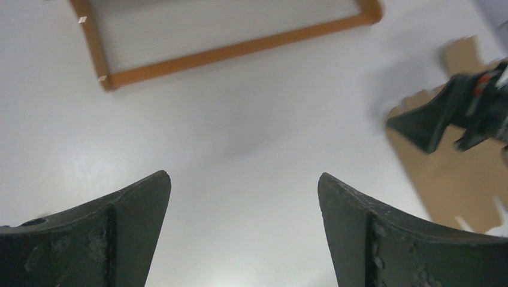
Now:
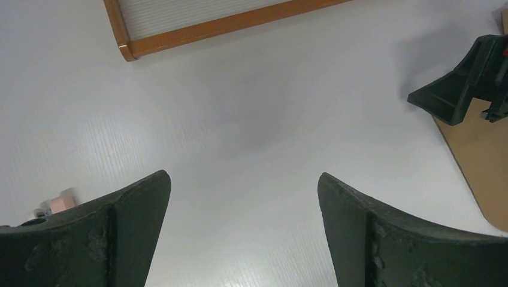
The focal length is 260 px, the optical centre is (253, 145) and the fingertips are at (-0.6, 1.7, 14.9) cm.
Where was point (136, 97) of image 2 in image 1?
[114, 124]
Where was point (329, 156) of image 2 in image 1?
[305, 169]
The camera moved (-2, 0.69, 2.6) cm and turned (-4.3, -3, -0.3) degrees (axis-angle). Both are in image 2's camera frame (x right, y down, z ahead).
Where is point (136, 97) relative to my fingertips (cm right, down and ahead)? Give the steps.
Match in image 1: (114, 124)
Lens distortion: small
Corrected for the turn = (114, 124) rotated by (4.3, 3, 0.3) degrees = (130, 104)
Parallax in y = 104 - 97 = 7 px, too small to triangulate
Depth ≈ 35.3 cm
Right of the camera = (x - centre x) * depth / focal length = (136 - 253) * 35.3 / 260 = -15.9 cm
Down from the camera = (y - centre y) * depth / focal length = (97 - 145) * 35.3 / 260 = -6.5 cm
Offset = (right, down, depth) - fingertips = (-15.9, -6.5, 35.3) - (-0.6, 1.7, 14.9) = (-15.3, -8.2, 20.4) cm
Between the fingers? no
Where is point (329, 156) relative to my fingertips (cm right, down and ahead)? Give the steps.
Match in image 1: (305, 169)
Lens distortion: too large to triangulate
Depth ≈ 36.6 cm
Right of the camera ≈ 10.8 cm
Down from the camera ≈ 1.7 cm
Offset = (right, down, depth) - fingertips = (10.8, 1.7, 36.6) - (-0.6, 1.7, 14.9) = (11.4, 0.0, 21.7) cm
Between the fingers? no
